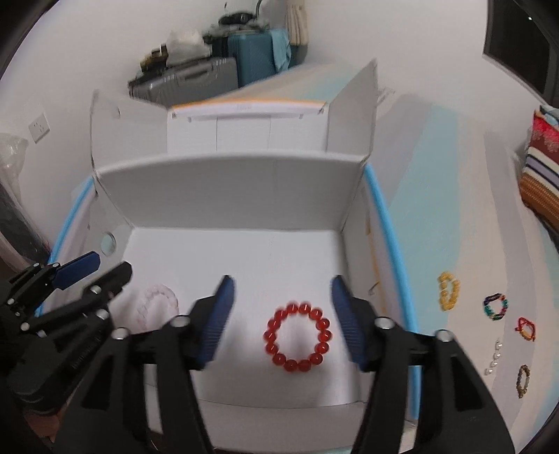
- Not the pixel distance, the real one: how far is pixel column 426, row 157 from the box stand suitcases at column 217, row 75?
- 831 mm
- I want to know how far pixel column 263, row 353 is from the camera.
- 196 mm
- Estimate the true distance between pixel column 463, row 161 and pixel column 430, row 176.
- 252 mm
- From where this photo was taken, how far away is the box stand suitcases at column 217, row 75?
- 696 mm
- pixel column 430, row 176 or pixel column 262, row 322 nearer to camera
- pixel column 262, row 322
